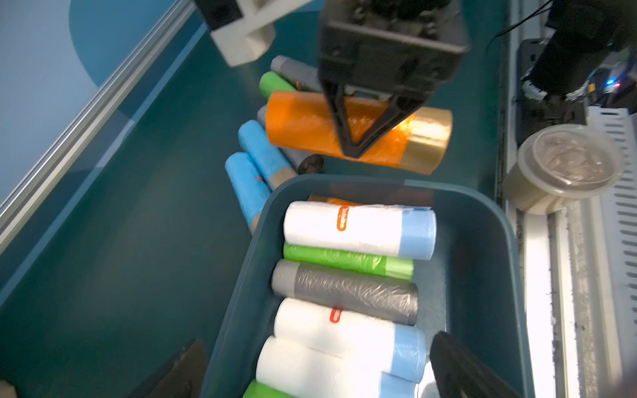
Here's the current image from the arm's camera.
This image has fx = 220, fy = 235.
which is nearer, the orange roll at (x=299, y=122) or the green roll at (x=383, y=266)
orange roll

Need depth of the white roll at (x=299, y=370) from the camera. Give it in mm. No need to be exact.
211

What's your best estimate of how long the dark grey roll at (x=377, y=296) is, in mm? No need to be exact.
154

